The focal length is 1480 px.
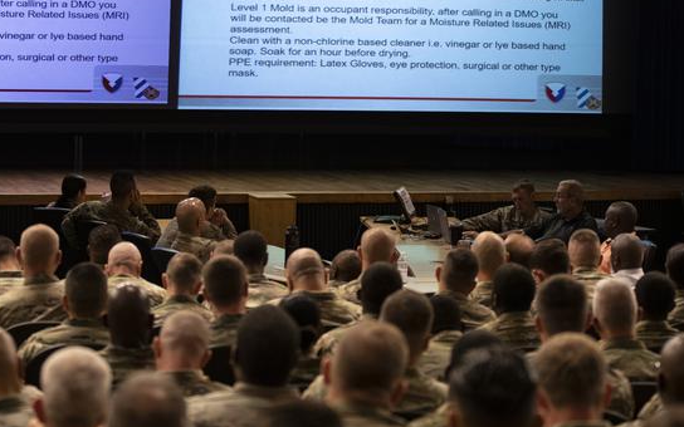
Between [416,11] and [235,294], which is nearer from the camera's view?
[235,294]

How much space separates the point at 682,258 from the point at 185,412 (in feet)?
11.7

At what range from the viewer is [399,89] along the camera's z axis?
12.4 meters

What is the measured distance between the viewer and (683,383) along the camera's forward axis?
3474mm

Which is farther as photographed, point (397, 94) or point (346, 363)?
point (397, 94)

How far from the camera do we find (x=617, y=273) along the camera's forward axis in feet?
22.0

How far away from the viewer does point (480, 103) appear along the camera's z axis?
41.3ft

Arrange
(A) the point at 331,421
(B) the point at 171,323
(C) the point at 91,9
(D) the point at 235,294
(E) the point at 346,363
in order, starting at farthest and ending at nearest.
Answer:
(C) the point at 91,9 > (D) the point at 235,294 > (B) the point at 171,323 > (E) the point at 346,363 > (A) the point at 331,421

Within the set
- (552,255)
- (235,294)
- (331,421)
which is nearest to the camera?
(331,421)

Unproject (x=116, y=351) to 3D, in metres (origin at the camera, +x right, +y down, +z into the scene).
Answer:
(-0.63, 0.39, 4.14)

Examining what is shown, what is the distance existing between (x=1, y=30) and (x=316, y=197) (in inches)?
115

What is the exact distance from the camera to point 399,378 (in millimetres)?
3176

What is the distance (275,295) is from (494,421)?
3388 mm

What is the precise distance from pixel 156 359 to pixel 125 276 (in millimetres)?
1773

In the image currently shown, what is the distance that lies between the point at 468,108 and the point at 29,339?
817 cm

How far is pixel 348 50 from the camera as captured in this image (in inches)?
482

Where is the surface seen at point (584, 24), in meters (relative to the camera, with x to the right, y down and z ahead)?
(2.09, -1.63, 12.81)

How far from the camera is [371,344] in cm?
313

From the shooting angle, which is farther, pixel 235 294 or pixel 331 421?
pixel 235 294

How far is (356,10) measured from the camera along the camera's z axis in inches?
482

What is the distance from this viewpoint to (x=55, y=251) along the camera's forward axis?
5603 mm

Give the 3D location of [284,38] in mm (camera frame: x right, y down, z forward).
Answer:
(-470, -1444, 12122)

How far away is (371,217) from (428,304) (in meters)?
6.25
